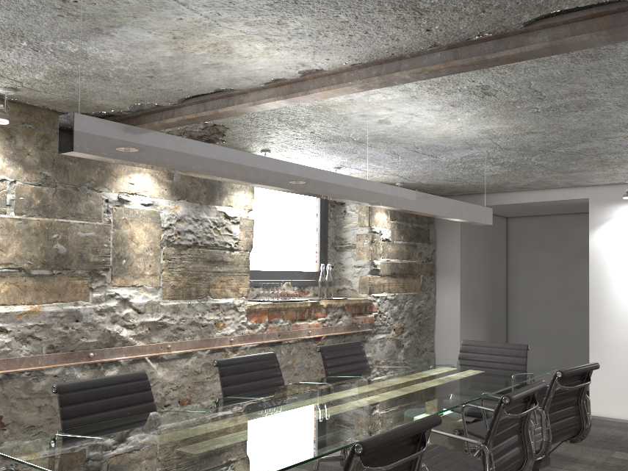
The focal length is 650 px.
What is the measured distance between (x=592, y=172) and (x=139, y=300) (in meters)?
3.78

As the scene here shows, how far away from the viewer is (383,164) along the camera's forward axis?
5.15 metres

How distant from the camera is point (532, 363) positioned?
7.78m

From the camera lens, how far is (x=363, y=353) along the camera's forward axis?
4381 mm

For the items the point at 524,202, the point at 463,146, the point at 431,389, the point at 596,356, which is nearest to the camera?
the point at 431,389

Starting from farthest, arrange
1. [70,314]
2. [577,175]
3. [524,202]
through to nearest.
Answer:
[524,202]
[577,175]
[70,314]

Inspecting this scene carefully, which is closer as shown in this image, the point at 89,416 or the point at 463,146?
the point at 89,416

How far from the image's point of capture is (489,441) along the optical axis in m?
2.49

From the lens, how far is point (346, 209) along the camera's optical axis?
619 cm

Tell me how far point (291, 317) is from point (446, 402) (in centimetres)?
223

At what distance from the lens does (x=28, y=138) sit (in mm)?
3366

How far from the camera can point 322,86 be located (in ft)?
9.33

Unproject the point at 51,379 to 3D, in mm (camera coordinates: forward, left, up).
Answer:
(3412, 1389, -763)

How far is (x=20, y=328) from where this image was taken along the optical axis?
3287 mm

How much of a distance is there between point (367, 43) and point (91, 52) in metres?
1.09

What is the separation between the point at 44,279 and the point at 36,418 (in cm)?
72

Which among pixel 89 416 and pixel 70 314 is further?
pixel 70 314

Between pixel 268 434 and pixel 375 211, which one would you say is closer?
pixel 268 434

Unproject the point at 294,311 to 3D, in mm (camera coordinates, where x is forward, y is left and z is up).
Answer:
(5065, 155, -596)

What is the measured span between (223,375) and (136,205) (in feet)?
4.04

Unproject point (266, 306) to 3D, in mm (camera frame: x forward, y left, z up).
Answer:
(4795, 347, -521)

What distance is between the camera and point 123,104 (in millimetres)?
3376

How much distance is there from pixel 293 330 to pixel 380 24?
10.3 feet
